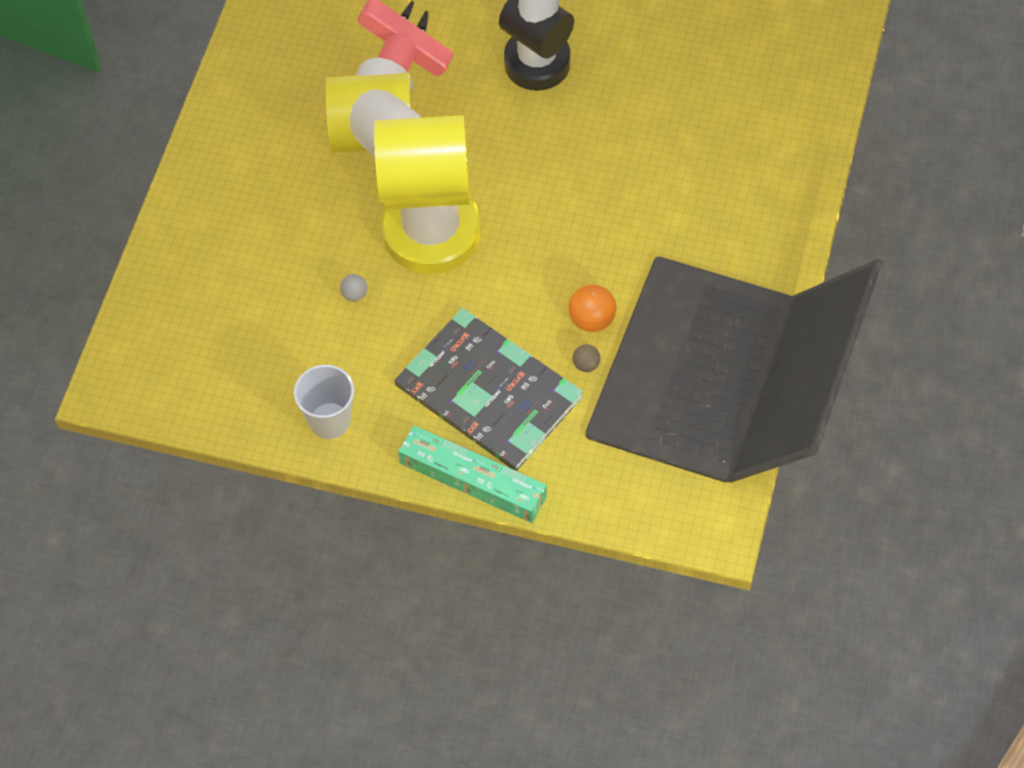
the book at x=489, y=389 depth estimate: 3.23m.
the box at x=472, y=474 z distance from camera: 3.14m.
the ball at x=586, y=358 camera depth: 3.22m.
